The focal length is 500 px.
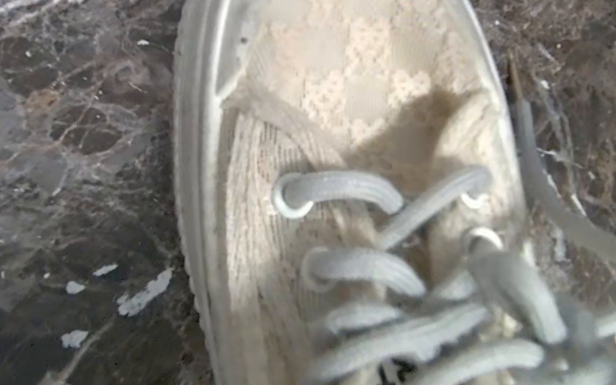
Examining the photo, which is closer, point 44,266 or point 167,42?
point 44,266

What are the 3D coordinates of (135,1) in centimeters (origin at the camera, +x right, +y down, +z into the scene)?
(-5.9, -6.0, 16.5)

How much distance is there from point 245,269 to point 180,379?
0.06 meters

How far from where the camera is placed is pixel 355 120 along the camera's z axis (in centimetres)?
12.6

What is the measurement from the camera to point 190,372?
143 mm

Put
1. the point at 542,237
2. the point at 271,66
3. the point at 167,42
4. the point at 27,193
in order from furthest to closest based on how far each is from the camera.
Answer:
the point at 542,237 > the point at 167,42 > the point at 27,193 > the point at 271,66

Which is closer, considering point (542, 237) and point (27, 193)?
point (27, 193)

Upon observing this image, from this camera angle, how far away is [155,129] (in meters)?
0.16

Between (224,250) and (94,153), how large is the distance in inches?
2.75

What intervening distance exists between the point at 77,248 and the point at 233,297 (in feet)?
0.22

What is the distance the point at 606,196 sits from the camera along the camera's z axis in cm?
20.3

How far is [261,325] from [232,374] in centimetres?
1.1

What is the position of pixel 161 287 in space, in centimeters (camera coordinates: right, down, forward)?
(-4.4, 2.6, 14.6)

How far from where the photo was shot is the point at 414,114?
0.431ft

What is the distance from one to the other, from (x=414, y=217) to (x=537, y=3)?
0.505 feet

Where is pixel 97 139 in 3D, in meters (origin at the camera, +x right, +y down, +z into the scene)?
(-0.065, -0.015, 0.150)

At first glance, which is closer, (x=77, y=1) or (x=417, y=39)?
(x=417, y=39)

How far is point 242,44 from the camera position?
0.391ft

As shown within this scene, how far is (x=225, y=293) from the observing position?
0.10 metres

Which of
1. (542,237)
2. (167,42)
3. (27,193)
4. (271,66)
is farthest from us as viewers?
(542,237)

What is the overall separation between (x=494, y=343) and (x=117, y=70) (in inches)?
5.15

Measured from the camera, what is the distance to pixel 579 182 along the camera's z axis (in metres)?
0.20

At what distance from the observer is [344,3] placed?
13.0cm
